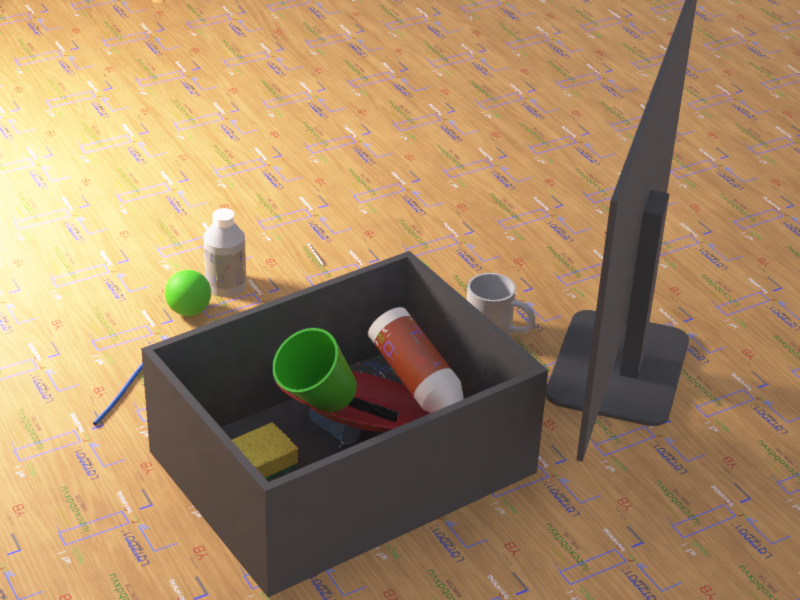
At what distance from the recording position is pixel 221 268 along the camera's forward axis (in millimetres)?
2297

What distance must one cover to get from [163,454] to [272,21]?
126.1 cm

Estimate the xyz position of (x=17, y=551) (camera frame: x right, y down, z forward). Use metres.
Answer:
(-0.458, 0.301, 1.905)

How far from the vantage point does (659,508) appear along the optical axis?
200.0 centimetres

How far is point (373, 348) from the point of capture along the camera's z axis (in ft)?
7.170

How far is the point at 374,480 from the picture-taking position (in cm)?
186.0

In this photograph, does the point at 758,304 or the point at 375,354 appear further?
the point at 758,304

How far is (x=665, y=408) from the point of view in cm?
214.1

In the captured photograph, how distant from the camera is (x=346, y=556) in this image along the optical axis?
6.250 ft

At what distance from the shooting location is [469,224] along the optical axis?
2502mm

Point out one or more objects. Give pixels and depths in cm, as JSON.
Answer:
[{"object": "monitor", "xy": [631, 278], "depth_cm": 208.3}, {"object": "bottle", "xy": [415, 360], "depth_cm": 198.9}]

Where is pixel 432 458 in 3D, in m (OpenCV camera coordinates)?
(0.039, 0.189, 1.902)

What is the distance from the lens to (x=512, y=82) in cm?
287.7

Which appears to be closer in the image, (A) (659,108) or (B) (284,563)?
(B) (284,563)

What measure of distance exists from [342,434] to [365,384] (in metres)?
0.092

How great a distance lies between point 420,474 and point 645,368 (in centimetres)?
45.3

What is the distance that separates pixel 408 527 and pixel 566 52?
1.304m

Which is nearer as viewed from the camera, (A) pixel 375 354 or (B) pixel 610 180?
(A) pixel 375 354
